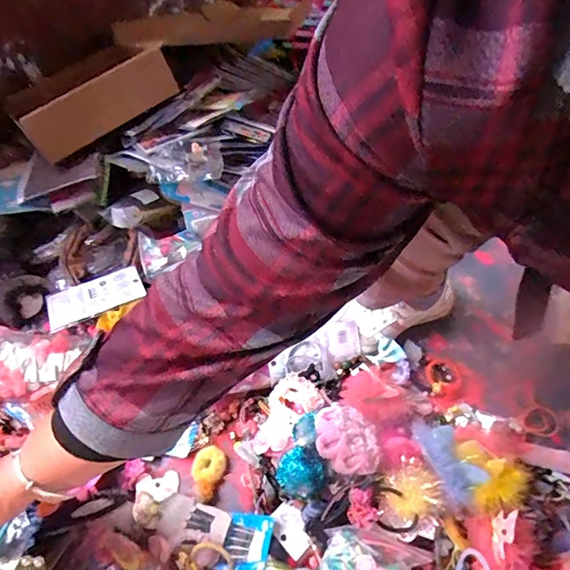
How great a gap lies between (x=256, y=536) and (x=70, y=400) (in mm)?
322

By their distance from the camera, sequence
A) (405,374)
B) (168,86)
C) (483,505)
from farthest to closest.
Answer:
1. (168,86)
2. (405,374)
3. (483,505)

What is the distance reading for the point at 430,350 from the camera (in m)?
0.693

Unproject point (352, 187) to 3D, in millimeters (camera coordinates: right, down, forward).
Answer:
(33, -48, 218)

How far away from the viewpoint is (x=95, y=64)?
1046 millimetres

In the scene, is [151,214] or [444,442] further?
[151,214]

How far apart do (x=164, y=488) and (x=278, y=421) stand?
174 millimetres

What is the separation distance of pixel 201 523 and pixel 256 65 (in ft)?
3.085

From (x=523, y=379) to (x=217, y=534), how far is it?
48.8 centimetres

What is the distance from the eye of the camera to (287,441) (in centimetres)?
57.5

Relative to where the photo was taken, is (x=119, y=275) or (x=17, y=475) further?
(x=119, y=275)

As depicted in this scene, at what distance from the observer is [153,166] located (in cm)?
73.2

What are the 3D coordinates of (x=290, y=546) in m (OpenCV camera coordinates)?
(0.007, 0.315, 0.533)

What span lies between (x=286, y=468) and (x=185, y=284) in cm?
34.1

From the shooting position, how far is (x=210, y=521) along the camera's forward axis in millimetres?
569

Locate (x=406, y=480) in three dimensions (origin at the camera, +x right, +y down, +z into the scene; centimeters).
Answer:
(13.5, 21.8, 49.3)

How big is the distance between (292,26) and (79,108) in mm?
595

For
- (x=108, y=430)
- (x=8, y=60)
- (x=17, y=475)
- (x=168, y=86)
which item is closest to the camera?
(x=108, y=430)

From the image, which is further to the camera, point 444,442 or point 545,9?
point 444,442

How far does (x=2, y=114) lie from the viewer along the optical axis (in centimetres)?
100.9

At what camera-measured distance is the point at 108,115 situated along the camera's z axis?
129.4 centimetres

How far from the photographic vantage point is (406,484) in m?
0.491

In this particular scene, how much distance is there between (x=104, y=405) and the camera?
318 millimetres
